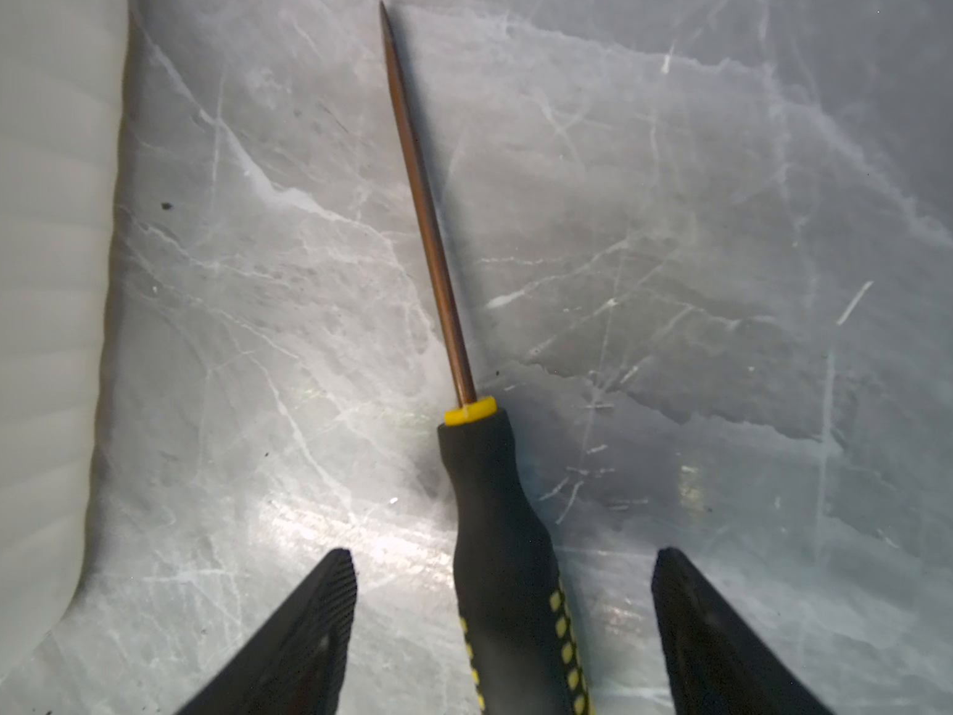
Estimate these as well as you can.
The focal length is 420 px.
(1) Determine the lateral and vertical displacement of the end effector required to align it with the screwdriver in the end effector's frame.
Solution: 0.2 cm right, 0.6 cm down
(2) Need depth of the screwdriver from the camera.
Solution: about 9.3 cm
